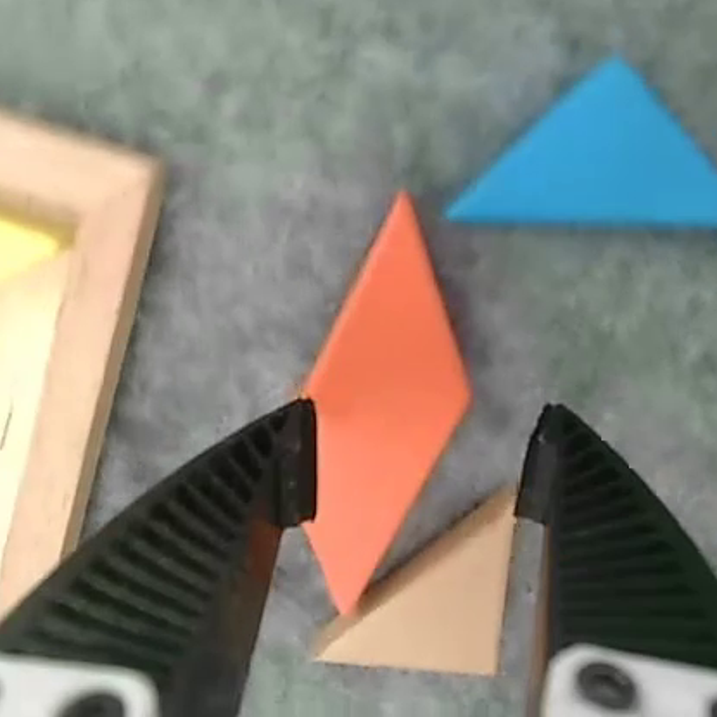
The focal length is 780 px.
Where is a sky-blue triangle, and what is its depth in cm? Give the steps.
Position in the image: (598, 161)
Edge pixels: (599, 227), (603, 61)
Span in the image = √((603 - 599)² + (227 - 61)²) = 166 px
True span ≈ 2.5 cm
Depth = focal length · true span / span in the image = 780 · 2.5 / 166 = 11.7 cm
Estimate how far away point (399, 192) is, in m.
0.129
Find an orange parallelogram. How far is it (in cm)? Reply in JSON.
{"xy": [389, 389], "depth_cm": 13.3}
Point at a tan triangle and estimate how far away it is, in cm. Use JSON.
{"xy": [448, 607], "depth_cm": 14.3}
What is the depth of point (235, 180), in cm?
13.1
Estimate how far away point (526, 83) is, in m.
0.126
